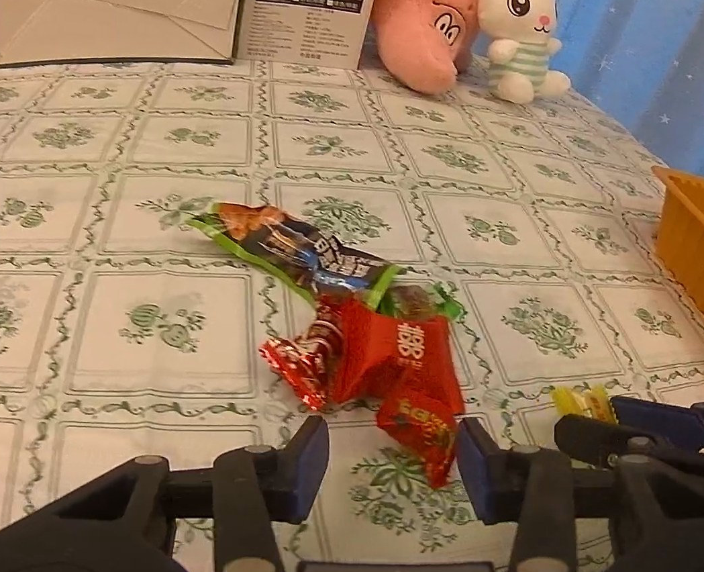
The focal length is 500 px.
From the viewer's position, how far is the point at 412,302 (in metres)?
0.241

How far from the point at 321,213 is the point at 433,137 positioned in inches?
6.27

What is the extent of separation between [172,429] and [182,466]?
17mm

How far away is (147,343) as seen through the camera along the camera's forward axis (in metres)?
0.209

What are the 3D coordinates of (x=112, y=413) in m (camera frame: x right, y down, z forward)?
(-0.097, 0.050, 0.180)

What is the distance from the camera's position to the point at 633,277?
327 mm

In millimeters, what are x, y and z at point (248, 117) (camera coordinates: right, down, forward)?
(-83, -132, 374)

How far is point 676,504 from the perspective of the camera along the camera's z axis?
0.073 meters

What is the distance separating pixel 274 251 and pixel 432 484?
13.3cm

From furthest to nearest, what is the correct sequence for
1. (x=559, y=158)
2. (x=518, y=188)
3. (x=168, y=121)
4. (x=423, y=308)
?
(x=559, y=158) → (x=518, y=188) → (x=168, y=121) → (x=423, y=308)

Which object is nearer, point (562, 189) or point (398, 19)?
point (562, 189)

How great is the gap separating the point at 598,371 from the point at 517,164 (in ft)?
0.719

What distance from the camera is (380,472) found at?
0.614ft

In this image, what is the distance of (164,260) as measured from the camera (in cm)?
24.8

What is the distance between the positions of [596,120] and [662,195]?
18.4 centimetres

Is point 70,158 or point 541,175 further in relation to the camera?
point 541,175

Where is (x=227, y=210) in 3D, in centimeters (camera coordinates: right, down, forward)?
(-6.5, -4.0, 25.5)

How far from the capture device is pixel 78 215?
258mm

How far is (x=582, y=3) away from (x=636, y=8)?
10.6 cm

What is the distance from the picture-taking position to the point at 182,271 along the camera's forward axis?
245 mm

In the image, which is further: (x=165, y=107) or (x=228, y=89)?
(x=228, y=89)

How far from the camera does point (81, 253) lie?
23.9cm

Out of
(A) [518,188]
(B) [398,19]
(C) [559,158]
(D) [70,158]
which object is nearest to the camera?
(D) [70,158]
